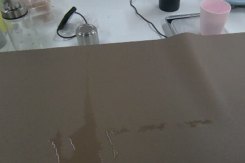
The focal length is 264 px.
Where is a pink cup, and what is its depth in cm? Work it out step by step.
Position in the image: (214, 17)
Edge pixels: (200, 16), (228, 16)
Span in pixels = 228 - 200 = 28 px
Real span ≈ 6.8 cm
Depth = focal length · real span / span in pixels = 264 · 6.8 / 28 = 64.1 cm
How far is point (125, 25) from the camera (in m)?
0.82
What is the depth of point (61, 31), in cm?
78.0
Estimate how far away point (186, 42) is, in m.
0.57
